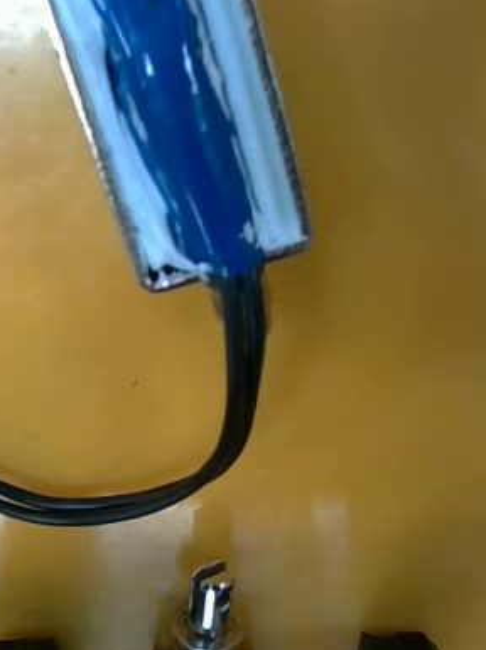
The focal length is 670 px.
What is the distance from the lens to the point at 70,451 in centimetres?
8.0

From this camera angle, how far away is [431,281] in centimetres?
7.3

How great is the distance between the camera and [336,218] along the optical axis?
7.0 cm

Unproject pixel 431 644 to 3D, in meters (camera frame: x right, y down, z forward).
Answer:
(0.027, 0.045, 0.093)

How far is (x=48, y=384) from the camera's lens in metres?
0.08

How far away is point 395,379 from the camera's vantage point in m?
0.08

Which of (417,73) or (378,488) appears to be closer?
(417,73)

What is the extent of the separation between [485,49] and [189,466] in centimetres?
5.5

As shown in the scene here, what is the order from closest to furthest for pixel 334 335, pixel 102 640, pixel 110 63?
pixel 110 63, pixel 334 335, pixel 102 640

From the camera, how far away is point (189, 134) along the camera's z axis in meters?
0.05

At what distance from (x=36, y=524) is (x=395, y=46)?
2.78 inches

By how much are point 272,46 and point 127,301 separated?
0.03 metres

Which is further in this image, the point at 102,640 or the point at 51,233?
the point at 102,640

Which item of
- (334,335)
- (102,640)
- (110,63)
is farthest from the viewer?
(102,640)

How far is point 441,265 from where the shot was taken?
72mm

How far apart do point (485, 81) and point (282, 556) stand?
0.06 meters

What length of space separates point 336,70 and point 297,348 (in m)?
0.03

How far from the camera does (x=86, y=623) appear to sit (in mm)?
94

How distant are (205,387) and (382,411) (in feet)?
0.07

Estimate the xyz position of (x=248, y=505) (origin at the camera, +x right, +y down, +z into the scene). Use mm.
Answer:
(1, 23, 85)

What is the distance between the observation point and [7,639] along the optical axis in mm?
96

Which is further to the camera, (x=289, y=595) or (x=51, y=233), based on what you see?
(x=289, y=595)

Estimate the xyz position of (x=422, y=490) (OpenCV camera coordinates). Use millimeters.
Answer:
(23, 21, 85)
